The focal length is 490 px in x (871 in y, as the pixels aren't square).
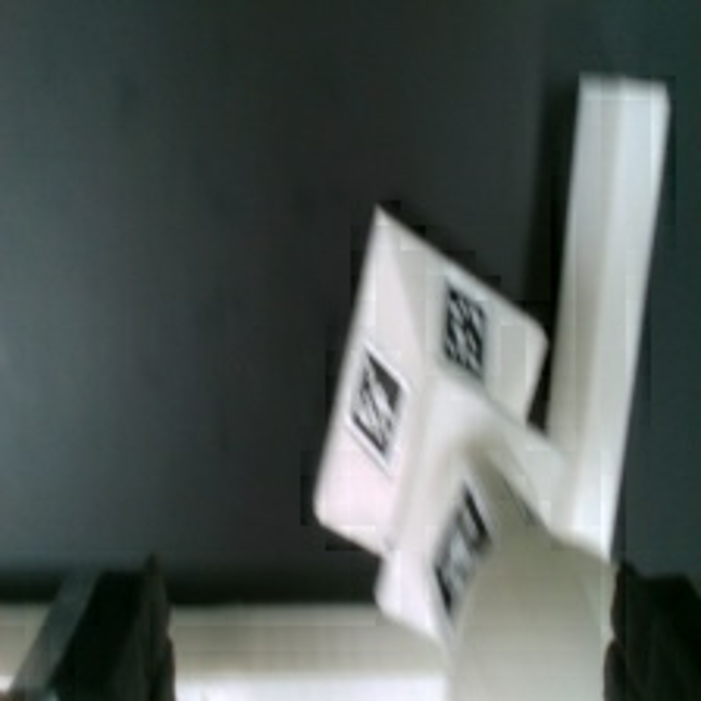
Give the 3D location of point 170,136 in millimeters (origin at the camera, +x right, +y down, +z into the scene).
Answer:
(-77, -49, 206)

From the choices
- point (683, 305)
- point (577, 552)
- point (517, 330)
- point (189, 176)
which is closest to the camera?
point (577, 552)

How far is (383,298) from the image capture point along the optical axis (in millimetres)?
225

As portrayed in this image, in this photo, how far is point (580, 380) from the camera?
0.221 m

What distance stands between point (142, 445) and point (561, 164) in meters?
0.207

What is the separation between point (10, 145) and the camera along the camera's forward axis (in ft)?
0.650

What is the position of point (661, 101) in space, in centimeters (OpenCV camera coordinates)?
(12.3, -5.5, 19.9)

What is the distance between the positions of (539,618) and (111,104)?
18.9cm

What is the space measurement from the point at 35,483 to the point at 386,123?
0.182 metres

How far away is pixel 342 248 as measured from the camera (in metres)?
0.224

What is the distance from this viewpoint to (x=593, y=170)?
0.699ft

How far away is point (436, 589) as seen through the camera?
0.169 metres

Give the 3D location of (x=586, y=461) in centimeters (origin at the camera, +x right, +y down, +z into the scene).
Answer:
(10.5, 3.0, 22.5)

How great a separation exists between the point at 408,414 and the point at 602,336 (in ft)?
0.281

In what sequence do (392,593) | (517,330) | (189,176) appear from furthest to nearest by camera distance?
(517,330) > (189,176) > (392,593)

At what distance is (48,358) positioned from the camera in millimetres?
215

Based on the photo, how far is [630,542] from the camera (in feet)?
0.905

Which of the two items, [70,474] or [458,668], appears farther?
[70,474]

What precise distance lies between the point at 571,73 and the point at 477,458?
11.6 centimetres

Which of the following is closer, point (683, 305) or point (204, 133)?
point (204, 133)

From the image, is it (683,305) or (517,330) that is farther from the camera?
(683,305)

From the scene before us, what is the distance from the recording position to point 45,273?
0.684 ft

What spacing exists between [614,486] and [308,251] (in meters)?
0.153
